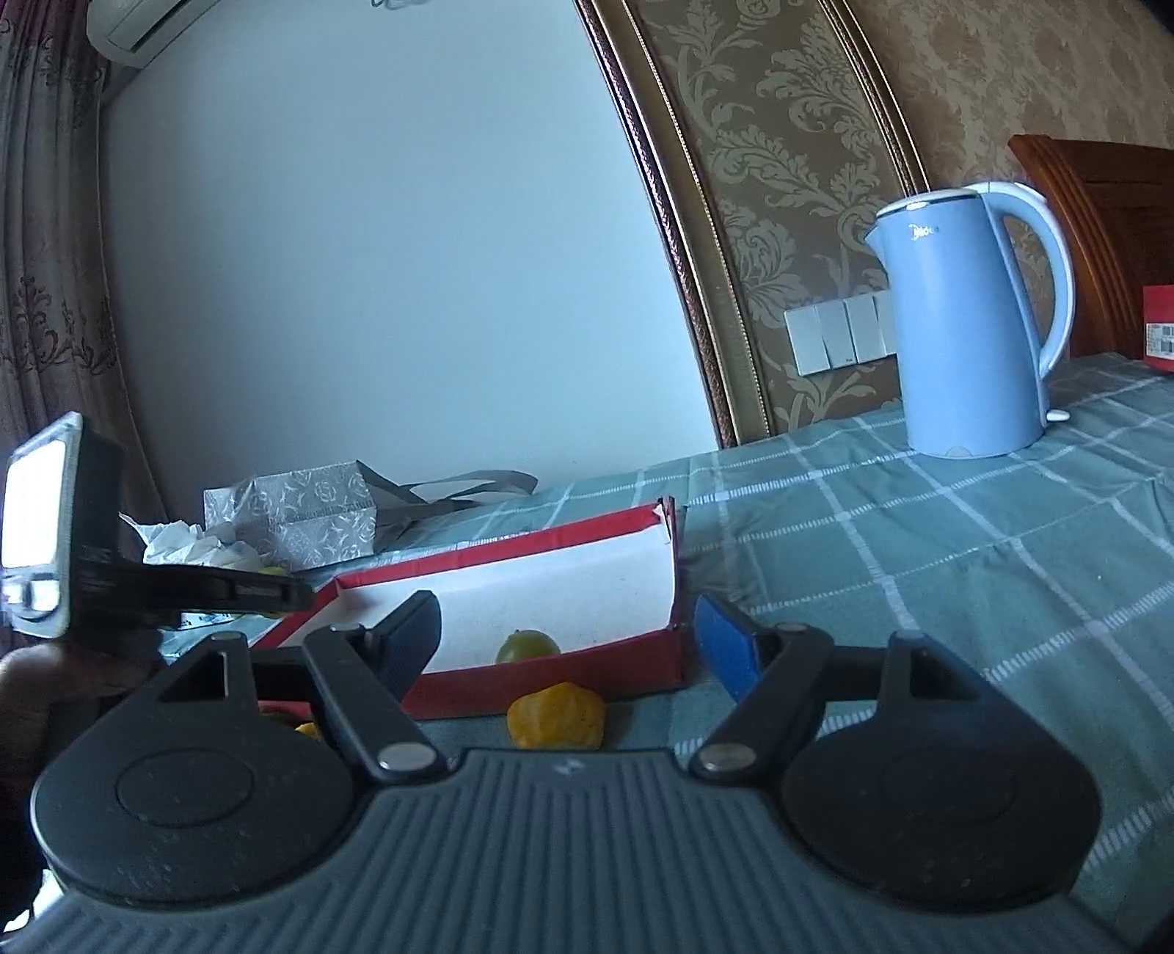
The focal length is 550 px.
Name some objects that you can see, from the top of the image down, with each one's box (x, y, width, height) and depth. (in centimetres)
- blue electric kettle: [865, 182, 211, 275], 35.7 cm
- white wall switch: [872, 291, 25, 63], 62.0 cm
- white wall switch: [845, 294, 43, 69], 63.2 cm
- white wall switch: [815, 299, 42, 69], 64.5 cm
- white wall switch: [784, 306, 47, 70], 66.1 cm
- gray patterned gift bag: [204, 461, 333, 110], 62.5 cm
- red and white box: [256, 498, 431, 221], 37.0 cm
- white plastic bag: [121, 514, 143, 58], 53.0 cm
- green fruit: [495, 630, 66, 33], 27.1 cm

